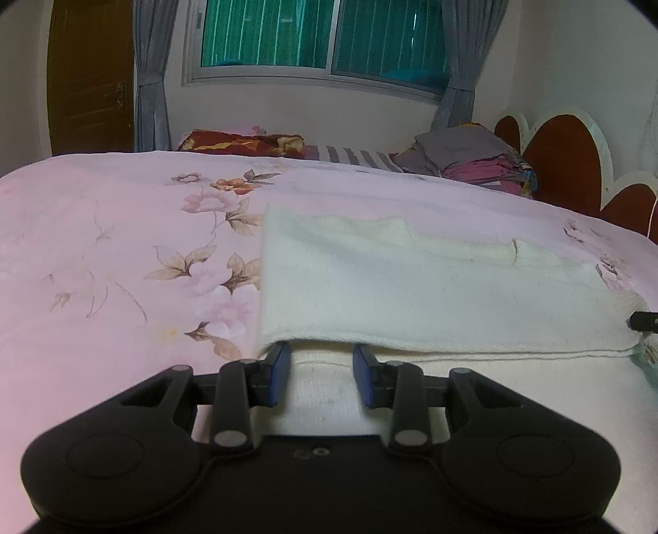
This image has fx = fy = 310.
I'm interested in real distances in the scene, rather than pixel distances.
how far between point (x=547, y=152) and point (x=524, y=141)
around 21.8 cm
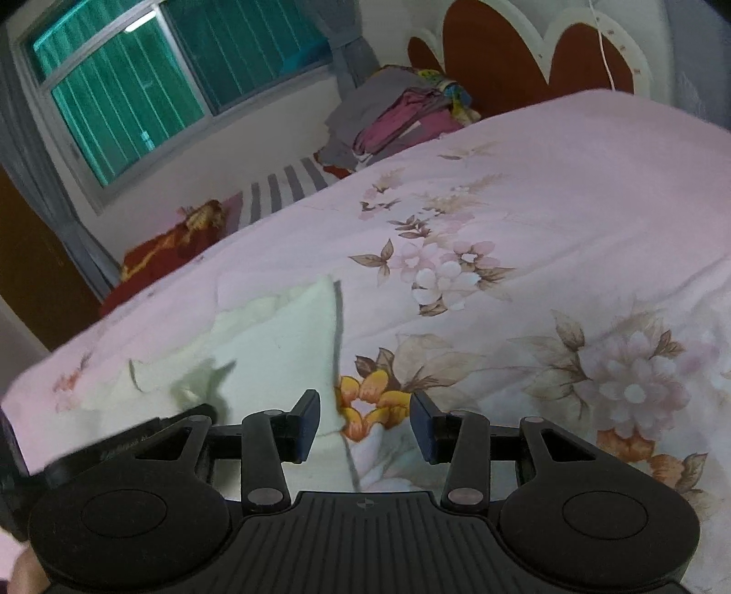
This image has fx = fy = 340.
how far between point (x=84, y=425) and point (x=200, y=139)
around 165.3 cm
